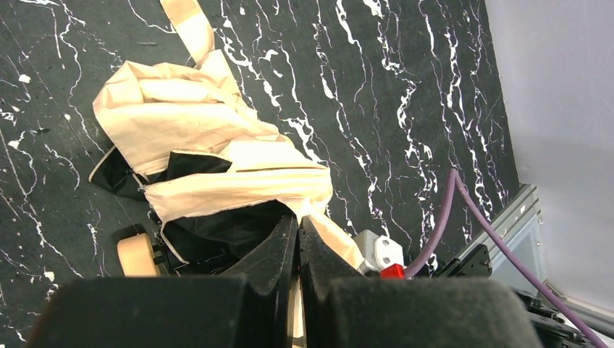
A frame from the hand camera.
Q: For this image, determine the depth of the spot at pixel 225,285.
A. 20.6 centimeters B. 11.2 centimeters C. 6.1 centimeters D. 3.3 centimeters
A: D.
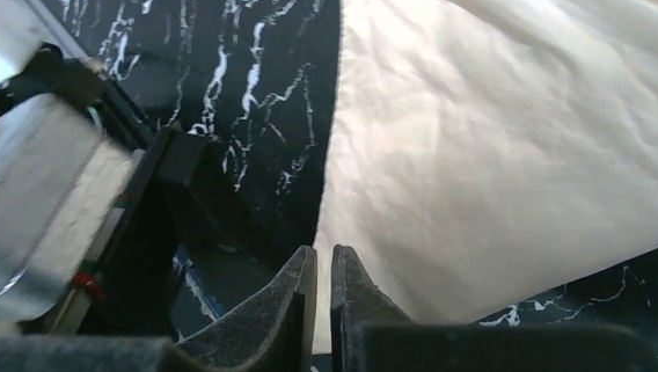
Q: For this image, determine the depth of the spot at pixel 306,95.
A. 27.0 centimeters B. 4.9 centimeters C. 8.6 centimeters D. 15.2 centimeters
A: A.
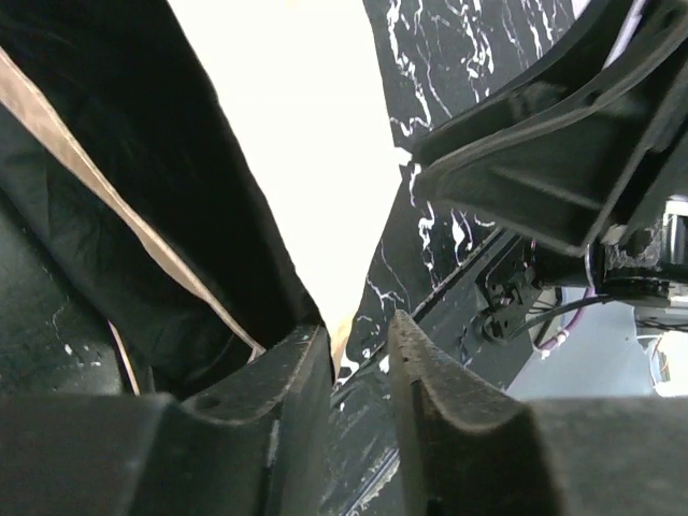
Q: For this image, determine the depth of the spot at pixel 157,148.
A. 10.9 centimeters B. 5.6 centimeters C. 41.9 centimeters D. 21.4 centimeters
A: D.
